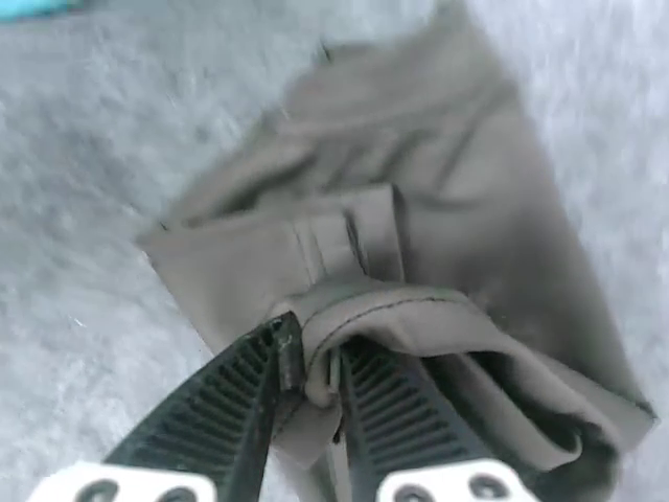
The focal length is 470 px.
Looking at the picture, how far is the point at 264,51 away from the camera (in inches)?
6.47

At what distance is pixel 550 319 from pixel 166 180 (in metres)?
0.159

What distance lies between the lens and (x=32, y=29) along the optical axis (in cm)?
15.5

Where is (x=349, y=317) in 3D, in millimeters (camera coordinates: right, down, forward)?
(1, 17, 120)

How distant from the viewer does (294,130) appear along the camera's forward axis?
165 mm

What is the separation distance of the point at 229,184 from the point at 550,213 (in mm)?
123

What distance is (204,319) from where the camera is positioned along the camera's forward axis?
0.578 ft

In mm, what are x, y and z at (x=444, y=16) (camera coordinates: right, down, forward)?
(36, -83, 168)

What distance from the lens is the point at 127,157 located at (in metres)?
0.168

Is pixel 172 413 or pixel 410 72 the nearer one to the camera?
pixel 172 413

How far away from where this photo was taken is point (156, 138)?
0.167 meters

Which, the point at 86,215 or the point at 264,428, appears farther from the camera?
the point at 86,215

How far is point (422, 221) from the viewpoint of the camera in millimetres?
178

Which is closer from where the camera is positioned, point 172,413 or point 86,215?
point 172,413

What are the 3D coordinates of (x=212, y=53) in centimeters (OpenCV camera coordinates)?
(-4.5, -6.8, 16.3)

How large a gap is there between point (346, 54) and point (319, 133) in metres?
0.030

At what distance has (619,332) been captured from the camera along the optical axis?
0.666 ft

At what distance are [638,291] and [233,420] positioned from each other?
0.609 ft

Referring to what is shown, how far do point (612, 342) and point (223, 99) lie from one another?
184mm

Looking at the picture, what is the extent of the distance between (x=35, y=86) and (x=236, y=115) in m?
0.067

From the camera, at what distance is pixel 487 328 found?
12.6 centimetres
